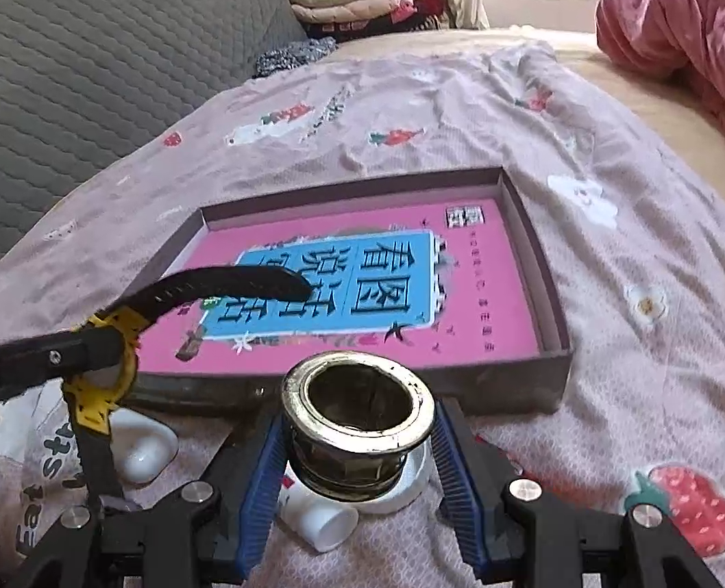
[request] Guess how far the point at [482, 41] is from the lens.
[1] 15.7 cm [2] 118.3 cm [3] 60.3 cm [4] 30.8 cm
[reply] 2
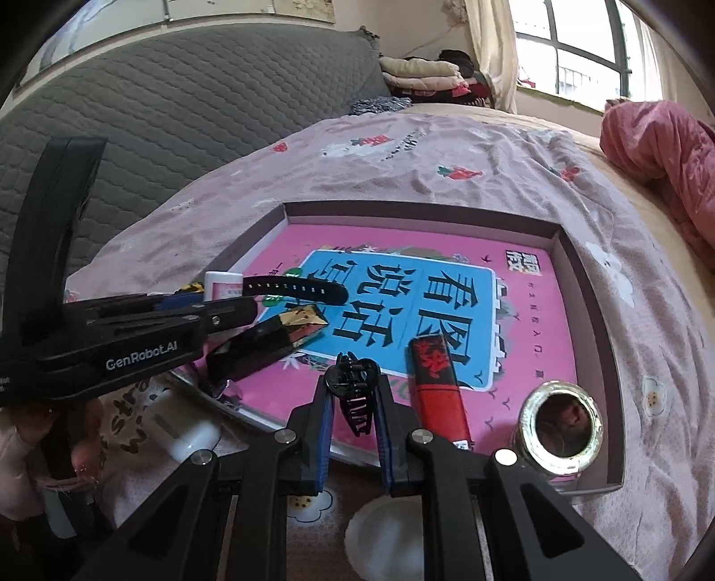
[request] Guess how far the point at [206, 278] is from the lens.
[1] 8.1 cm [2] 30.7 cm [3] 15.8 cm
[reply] 3
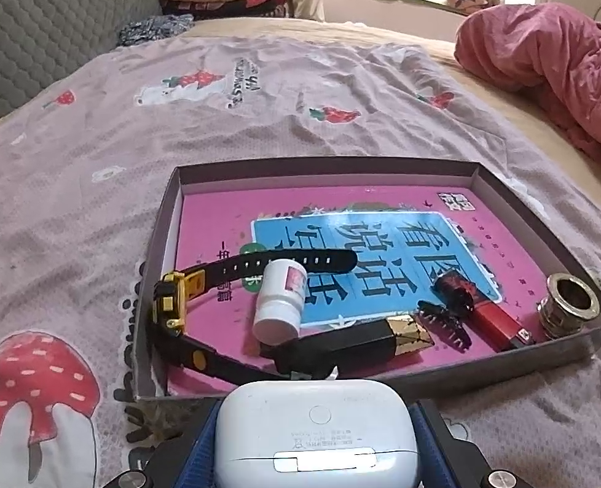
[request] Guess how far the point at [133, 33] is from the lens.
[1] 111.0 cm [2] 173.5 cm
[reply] 1
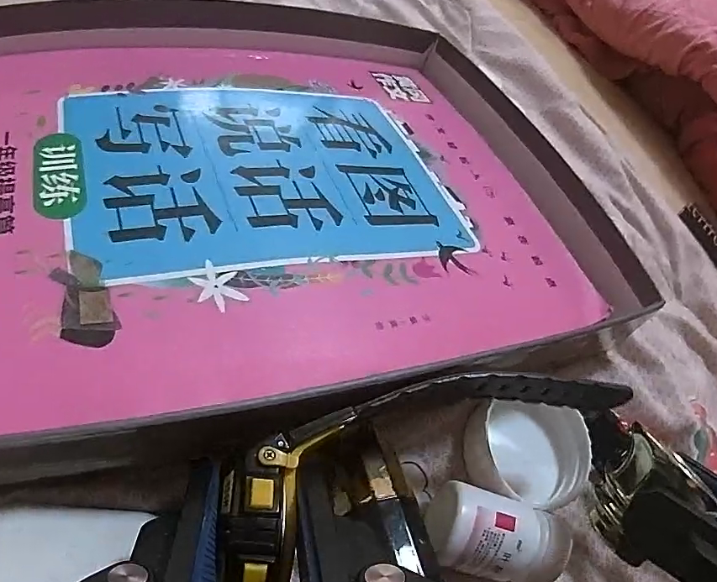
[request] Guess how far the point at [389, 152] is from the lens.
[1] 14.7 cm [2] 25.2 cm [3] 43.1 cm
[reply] 2
